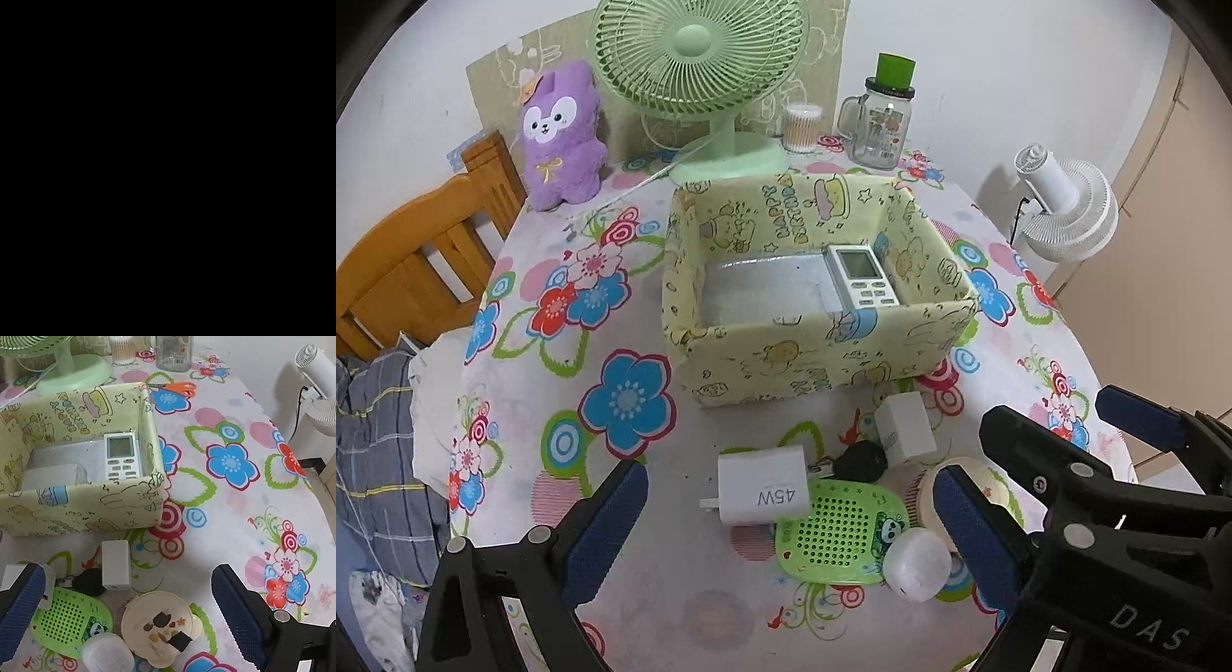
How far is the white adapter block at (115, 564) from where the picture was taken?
21.9 cm.
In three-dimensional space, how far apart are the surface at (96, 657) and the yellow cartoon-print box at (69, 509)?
14.5 cm.
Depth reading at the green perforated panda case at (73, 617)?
21.5 cm.
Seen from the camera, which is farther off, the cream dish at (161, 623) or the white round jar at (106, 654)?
The cream dish.
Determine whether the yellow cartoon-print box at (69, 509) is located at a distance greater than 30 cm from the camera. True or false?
False.
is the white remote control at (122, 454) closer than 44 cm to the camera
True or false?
True.
